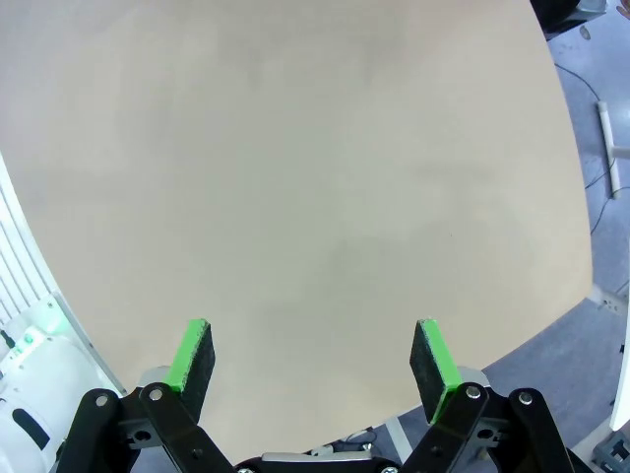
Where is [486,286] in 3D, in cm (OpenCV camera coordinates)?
(18.9, 4.7, 36.4)

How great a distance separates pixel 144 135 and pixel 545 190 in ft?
1.387

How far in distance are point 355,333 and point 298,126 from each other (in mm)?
208

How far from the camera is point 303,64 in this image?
28.3 cm

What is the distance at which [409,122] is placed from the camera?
1.011 feet

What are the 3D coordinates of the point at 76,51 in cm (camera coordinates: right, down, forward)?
(-22.7, -18.1, 24.4)

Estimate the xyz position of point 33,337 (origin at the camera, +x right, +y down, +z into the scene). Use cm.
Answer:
(-43.9, 14.5, 41.2)

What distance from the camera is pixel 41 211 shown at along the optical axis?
0.275 meters

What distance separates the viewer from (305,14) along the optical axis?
0.271 meters

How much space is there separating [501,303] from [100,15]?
523 mm

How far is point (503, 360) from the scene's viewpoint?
148.6 centimetres

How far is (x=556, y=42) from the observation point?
1.156 meters

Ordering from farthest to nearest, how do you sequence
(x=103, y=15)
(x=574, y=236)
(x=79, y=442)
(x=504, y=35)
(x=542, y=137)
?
(x=574, y=236), (x=542, y=137), (x=504, y=35), (x=103, y=15), (x=79, y=442)

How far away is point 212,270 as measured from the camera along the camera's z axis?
316mm

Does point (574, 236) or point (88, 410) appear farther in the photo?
point (574, 236)

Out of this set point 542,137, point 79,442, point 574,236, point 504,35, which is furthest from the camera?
point 574,236

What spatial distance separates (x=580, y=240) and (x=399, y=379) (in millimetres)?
295

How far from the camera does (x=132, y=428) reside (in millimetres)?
82

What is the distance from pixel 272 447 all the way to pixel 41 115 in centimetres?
44.3

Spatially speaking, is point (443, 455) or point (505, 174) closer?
point (443, 455)

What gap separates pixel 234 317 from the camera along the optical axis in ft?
1.082

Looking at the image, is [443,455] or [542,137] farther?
[542,137]

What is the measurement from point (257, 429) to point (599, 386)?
256.1 cm
